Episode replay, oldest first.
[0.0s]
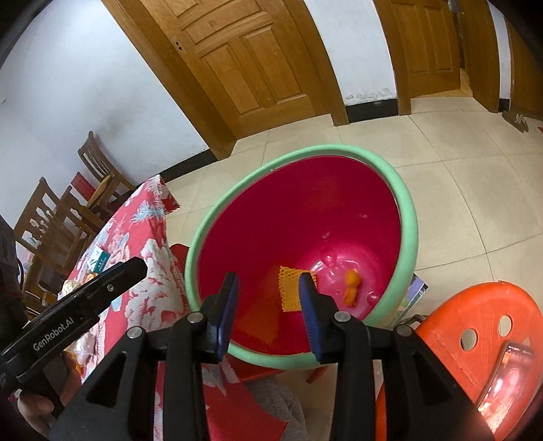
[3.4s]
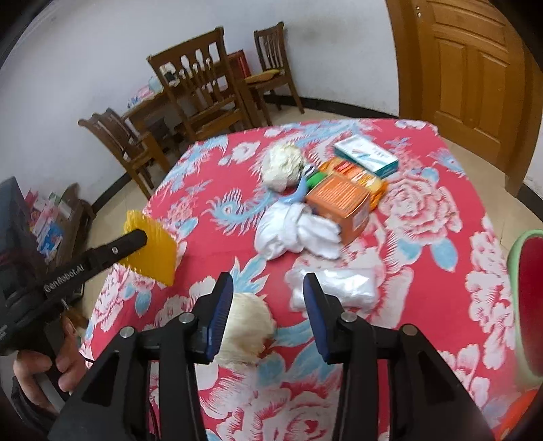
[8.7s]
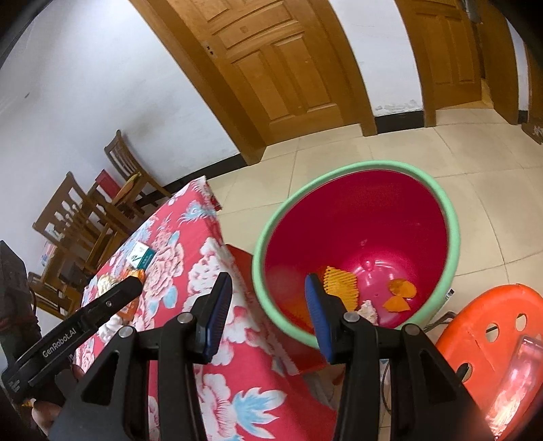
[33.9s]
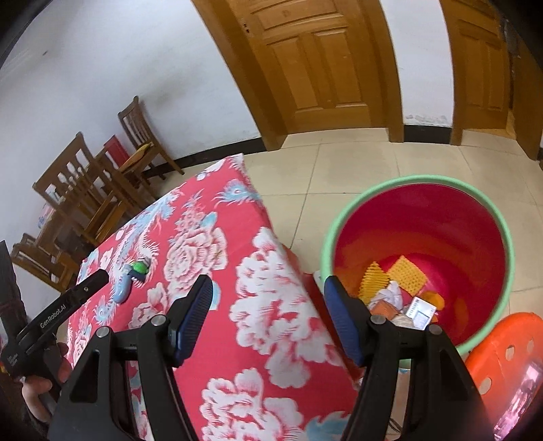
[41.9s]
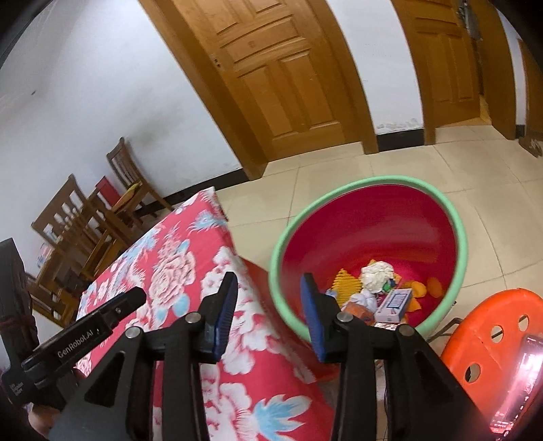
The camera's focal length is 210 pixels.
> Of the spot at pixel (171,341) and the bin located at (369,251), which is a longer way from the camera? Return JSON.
{"result": "bin located at (369,251)"}
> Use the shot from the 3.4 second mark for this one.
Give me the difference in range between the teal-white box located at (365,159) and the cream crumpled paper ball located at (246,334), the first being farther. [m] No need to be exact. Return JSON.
{"result_m": 0.10}
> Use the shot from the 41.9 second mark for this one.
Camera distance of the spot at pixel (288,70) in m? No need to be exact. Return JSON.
{"result_m": 1.10}
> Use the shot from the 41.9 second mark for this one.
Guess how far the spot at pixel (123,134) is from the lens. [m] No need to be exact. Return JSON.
{"result_m": 1.46}
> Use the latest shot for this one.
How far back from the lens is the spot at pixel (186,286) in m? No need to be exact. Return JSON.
{"result_m": 0.28}
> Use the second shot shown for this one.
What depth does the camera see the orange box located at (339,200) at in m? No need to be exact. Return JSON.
{"result_m": 0.18}
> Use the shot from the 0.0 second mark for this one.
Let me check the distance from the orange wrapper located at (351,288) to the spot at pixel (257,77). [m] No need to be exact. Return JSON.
{"result_m": 1.37}
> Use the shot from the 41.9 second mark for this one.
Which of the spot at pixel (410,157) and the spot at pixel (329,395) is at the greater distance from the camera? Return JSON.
{"result": "spot at pixel (410,157)"}
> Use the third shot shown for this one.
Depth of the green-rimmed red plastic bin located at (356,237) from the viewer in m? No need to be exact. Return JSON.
{"result_m": 0.39}
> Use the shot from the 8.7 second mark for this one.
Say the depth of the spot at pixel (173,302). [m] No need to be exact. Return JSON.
{"result_m": 0.25}
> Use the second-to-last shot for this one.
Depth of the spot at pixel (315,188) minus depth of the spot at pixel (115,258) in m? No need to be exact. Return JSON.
{"result_m": 0.72}
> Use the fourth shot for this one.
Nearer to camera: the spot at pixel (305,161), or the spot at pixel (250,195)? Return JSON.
{"result": "spot at pixel (250,195)"}
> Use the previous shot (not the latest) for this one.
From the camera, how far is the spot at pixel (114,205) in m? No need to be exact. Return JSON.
{"result_m": 1.04}
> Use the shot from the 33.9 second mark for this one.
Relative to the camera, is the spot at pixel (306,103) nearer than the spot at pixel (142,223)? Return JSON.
{"result": false}
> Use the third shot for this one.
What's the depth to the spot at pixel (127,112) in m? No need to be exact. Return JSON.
{"result_m": 1.29}
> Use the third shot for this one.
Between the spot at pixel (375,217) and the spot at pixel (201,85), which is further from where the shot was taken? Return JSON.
{"result": "spot at pixel (201,85)"}
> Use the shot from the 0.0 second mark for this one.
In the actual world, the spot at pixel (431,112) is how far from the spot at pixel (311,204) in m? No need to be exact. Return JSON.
{"result_m": 1.36}
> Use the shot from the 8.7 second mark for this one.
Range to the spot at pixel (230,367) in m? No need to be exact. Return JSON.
{"result_m": 0.16}
